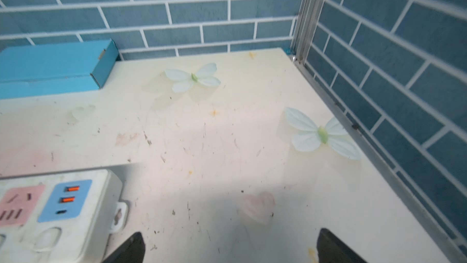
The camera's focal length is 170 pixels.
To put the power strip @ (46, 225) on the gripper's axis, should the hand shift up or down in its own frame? down
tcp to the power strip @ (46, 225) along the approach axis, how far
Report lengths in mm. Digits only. 36
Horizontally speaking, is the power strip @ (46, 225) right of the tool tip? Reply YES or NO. NO
